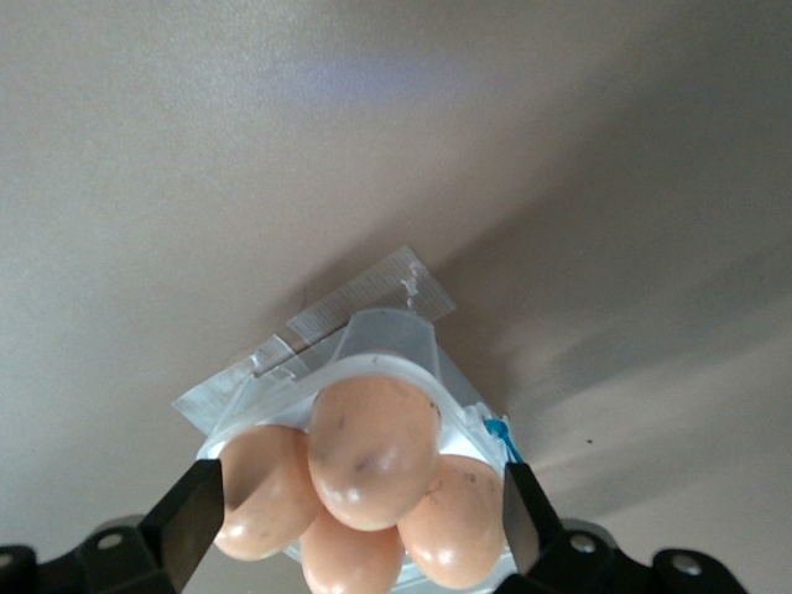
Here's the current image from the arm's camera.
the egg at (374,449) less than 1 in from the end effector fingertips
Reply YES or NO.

NO.

